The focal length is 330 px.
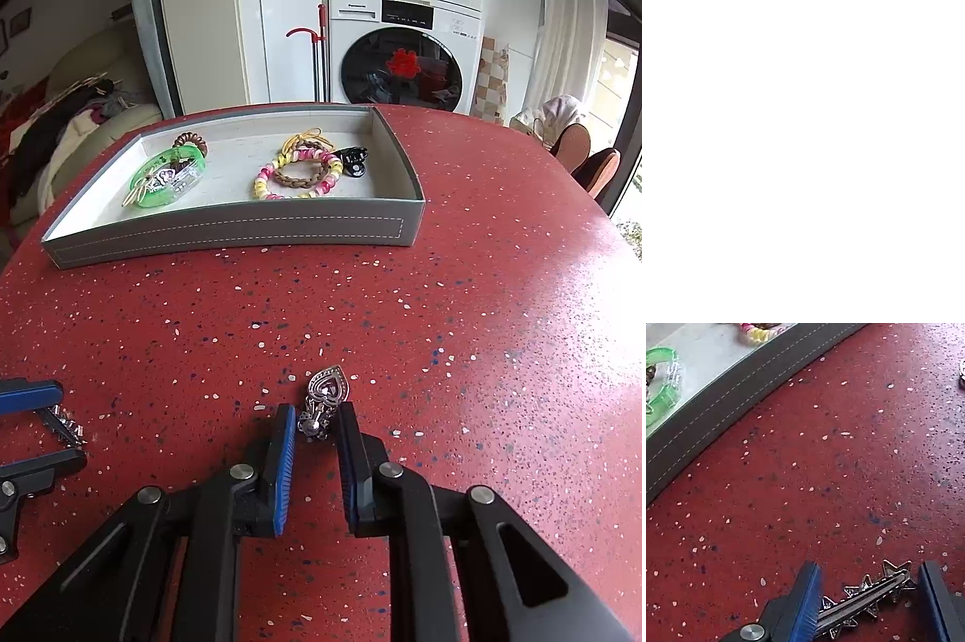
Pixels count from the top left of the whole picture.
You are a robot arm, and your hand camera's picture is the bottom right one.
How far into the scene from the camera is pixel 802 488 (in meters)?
0.16

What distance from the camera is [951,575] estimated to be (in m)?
0.12

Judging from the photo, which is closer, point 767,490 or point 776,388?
point 767,490

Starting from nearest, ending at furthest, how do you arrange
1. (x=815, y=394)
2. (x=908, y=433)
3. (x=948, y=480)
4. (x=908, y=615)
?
1. (x=908, y=615)
2. (x=948, y=480)
3. (x=908, y=433)
4. (x=815, y=394)

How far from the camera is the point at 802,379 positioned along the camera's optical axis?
0.21 m

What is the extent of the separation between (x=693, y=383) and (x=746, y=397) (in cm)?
7.0

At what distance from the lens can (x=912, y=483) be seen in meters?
0.15

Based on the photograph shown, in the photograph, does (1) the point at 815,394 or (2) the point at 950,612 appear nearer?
(2) the point at 950,612

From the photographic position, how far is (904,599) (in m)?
0.12

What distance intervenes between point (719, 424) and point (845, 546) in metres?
0.11

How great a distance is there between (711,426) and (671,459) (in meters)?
0.03

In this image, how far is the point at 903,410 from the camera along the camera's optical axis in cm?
17.4

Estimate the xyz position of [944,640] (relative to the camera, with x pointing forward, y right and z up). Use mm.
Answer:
(70, 33, -40)

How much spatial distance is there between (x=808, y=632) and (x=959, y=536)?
0.257 feet

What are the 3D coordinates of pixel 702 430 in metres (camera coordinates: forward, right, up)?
(0.184, -0.061, 0.030)

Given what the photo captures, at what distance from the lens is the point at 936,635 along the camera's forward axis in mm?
76

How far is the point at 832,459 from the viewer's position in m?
0.17
